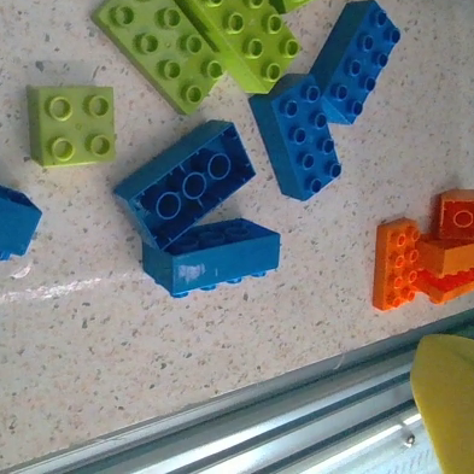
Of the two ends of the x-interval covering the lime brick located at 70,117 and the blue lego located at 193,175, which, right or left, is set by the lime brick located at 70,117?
left
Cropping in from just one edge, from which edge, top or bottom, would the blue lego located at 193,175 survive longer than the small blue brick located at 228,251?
bottom
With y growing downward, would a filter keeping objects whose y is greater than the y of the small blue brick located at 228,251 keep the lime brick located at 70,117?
no
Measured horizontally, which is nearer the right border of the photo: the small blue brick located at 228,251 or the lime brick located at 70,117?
the small blue brick
